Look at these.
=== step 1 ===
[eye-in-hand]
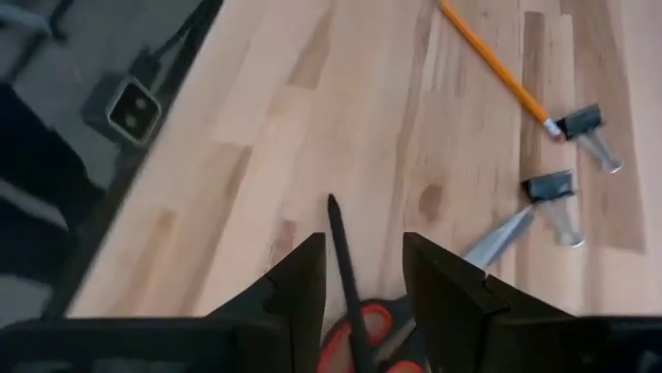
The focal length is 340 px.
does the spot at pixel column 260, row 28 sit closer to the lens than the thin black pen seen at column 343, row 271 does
No
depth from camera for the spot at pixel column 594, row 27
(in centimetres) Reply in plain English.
The spot at pixel column 594, row 27 sits about 31.5 centimeters away.
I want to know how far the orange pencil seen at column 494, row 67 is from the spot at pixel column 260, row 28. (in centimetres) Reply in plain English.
My estimate is 23.3 centimeters.
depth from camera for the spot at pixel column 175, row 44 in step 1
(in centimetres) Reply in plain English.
Estimated at 34.1 centimeters.
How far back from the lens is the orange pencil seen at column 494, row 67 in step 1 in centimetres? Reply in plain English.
Its depth is about 30.2 centimeters.
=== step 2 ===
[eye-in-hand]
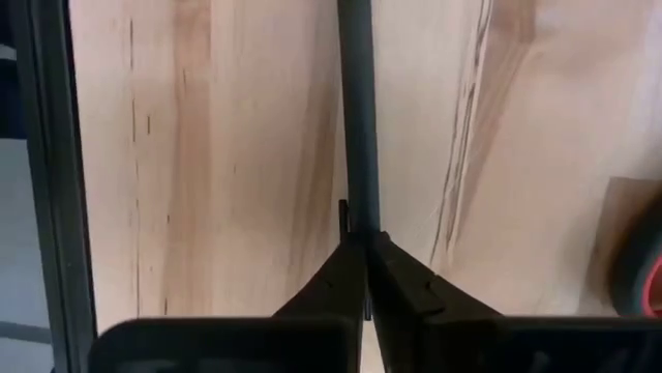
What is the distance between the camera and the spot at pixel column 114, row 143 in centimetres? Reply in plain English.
Maybe 11.1 centimeters.
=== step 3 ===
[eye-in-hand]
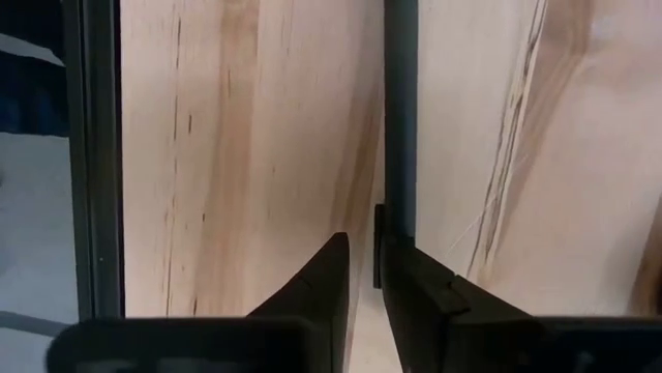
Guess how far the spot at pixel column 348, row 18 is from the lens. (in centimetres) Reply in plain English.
Roughly 9.6 centimeters.
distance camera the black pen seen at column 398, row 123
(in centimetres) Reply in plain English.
Looks like 9.8 centimeters.
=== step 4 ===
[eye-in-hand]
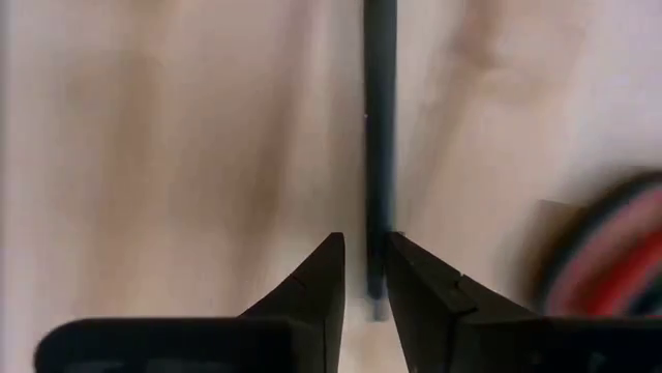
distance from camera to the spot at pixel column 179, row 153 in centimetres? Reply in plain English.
Approximately 10.7 centimeters.
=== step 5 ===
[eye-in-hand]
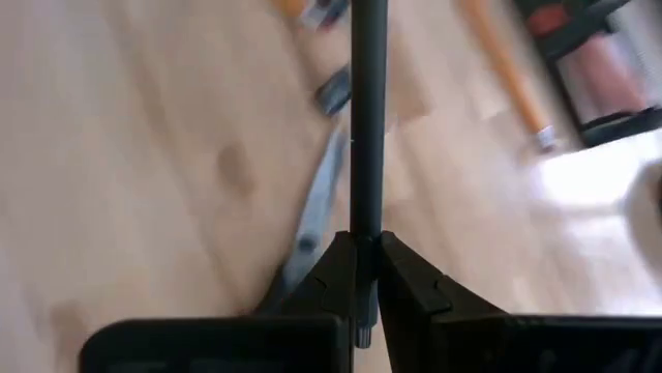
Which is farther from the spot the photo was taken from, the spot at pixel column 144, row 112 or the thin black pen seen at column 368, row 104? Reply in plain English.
The spot at pixel column 144, row 112, I'd say.
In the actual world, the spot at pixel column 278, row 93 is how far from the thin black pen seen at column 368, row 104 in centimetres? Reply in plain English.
Around 13.8 centimeters.
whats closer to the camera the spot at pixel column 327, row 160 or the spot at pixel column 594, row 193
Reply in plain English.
Should be the spot at pixel column 327, row 160.
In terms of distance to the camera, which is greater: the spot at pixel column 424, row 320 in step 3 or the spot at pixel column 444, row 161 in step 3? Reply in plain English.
The spot at pixel column 444, row 161 in step 3 is farther.
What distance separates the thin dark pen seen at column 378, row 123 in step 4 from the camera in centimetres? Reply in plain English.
Somewhere near 10.6 centimeters.
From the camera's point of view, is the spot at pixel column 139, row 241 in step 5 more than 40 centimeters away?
No
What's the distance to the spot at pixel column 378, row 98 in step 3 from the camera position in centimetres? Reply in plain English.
The spot at pixel column 378, row 98 in step 3 sits about 9.9 centimeters away.
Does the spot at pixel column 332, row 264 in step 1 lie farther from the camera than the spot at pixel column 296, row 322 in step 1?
Yes
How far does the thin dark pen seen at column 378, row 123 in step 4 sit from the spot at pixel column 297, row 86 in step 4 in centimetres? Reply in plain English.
That's roughly 2.8 centimeters.
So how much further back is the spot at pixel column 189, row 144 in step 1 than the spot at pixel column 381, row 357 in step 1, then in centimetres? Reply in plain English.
That's about 7.4 centimeters.
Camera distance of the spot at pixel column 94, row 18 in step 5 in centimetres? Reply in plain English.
19.4 centimeters, roughly.
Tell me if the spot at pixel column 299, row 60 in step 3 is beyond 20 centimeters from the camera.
No
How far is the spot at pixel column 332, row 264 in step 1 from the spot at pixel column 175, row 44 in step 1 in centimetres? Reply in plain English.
Close to 27.7 centimeters.
